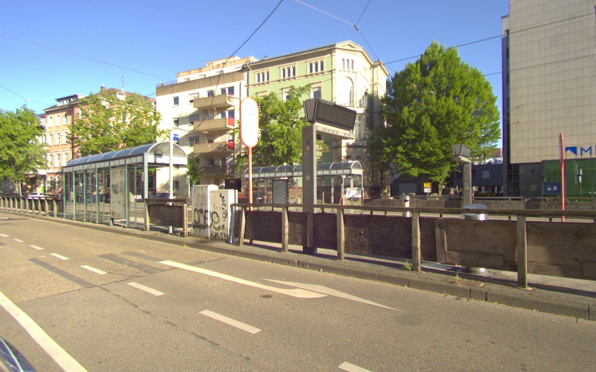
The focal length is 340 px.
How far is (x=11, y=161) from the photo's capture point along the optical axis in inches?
2113

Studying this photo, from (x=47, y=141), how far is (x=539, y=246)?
7282cm

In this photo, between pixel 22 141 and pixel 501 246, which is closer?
pixel 501 246

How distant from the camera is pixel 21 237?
10.9 m

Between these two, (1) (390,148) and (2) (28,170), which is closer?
(1) (390,148)

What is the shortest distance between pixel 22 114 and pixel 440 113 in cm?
6269

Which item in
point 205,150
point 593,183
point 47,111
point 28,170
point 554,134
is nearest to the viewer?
point 593,183

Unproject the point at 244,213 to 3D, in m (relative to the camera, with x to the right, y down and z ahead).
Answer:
(-1.31, 0.64, 8.31)

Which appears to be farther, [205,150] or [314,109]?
[205,150]

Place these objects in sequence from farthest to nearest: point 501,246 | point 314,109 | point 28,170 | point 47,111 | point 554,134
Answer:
point 47,111
point 28,170
point 554,134
point 314,109
point 501,246

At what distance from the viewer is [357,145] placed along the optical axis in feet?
115

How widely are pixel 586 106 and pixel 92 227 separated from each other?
3861 centimetres

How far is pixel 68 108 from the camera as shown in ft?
183

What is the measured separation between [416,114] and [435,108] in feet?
5.07

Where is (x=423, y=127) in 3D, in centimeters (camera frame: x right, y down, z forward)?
(1037, -471, 2876)

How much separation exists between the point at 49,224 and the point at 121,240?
7.61 meters

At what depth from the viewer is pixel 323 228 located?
6785 mm

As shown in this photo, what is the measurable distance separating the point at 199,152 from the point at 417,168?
25176 millimetres

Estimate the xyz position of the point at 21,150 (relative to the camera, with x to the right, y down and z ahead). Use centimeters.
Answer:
(-4264, -532, 5163)

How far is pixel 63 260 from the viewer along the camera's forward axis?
718 cm

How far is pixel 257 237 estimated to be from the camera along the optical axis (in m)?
8.03

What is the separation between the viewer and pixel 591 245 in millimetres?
4297

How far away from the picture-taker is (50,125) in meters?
59.3
